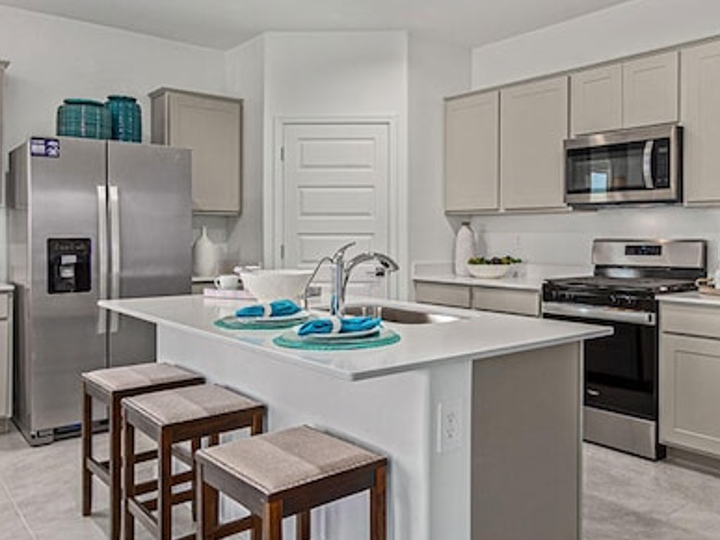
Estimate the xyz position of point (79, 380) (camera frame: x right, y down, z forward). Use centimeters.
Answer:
(-164, 65, 421)

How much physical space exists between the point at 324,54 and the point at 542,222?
204 centimetres

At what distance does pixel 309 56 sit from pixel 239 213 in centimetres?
131

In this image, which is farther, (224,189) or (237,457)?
(224,189)

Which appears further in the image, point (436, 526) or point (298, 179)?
point (298, 179)

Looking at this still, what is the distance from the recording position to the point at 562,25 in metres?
4.60

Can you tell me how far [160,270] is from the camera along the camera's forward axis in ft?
14.7

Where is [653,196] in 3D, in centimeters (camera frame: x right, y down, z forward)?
(170, -42, 372)

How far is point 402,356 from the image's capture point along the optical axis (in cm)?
168

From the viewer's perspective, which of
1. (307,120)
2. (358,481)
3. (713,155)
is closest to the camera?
(358,481)

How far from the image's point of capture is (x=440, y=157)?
5.21 metres

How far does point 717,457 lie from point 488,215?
2.49 meters

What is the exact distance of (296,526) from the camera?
2.26m

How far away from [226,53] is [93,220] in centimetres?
208

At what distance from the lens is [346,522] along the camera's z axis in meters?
2.10

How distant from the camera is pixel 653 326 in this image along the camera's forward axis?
3.43 metres

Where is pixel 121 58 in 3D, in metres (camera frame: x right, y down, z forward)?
(-1.73, -1.56, 5.11)

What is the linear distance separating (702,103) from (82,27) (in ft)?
13.7

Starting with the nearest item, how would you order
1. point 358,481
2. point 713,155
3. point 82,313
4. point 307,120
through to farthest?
point 358,481, point 713,155, point 82,313, point 307,120

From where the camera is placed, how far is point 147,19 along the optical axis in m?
4.83

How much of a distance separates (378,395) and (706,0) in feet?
10.9

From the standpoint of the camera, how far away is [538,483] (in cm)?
208

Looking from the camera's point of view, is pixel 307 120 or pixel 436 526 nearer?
pixel 436 526
